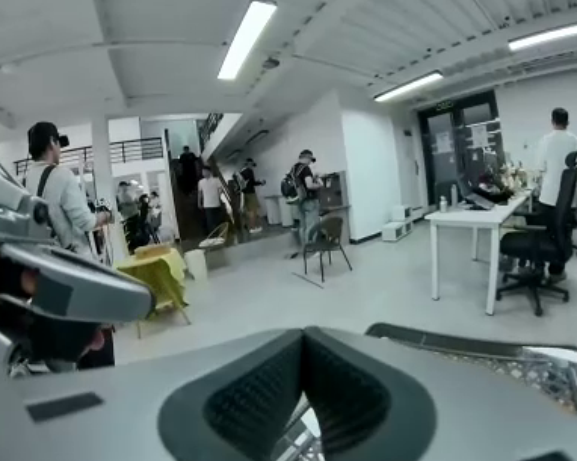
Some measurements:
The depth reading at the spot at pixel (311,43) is 197 cm.
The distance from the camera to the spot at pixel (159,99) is 307 cm.
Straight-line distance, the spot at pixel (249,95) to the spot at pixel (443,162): 447 cm.
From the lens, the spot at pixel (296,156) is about 478 cm away.
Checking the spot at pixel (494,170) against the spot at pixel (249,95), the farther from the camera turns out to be the spot at pixel (249,95).
